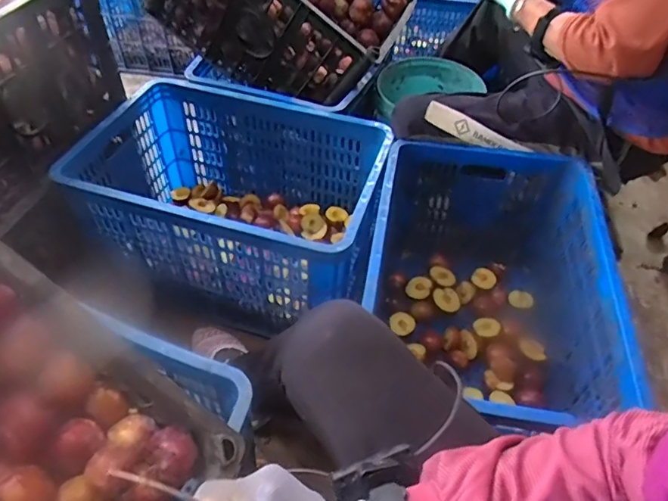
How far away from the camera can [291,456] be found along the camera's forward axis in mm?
917

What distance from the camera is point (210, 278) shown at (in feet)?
3.155

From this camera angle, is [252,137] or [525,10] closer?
[525,10]

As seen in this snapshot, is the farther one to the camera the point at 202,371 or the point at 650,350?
the point at 650,350

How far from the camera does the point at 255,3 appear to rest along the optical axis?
3.281 feet

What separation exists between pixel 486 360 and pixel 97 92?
922 mm

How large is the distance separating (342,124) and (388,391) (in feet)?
2.125

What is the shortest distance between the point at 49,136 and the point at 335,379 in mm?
689

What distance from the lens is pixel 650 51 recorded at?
2.415 feet

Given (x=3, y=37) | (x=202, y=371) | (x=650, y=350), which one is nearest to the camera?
(x=202, y=371)

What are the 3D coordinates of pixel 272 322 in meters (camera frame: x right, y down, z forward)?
(-0.122, 0.144, 1.015)

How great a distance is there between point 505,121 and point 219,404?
70.7 centimetres

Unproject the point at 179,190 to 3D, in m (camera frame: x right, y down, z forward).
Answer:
(-0.380, -0.148, 1.258)

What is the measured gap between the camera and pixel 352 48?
101.3cm

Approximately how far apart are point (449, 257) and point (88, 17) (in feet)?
2.869

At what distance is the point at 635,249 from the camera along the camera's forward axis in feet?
4.089

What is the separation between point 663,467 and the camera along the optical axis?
285 mm

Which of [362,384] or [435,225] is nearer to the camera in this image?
[362,384]

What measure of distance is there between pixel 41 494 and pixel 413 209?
832 millimetres

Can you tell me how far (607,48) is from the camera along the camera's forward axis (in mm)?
760

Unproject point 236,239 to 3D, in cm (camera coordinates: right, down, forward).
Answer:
(-15.9, -1.8, 83.2)

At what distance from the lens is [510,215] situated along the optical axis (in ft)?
3.512

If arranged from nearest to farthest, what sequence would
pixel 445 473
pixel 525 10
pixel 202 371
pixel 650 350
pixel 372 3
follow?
1. pixel 445 473
2. pixel 202 371
3. pixel 525 10
4. pixel 650 350
5. pixel 372 3
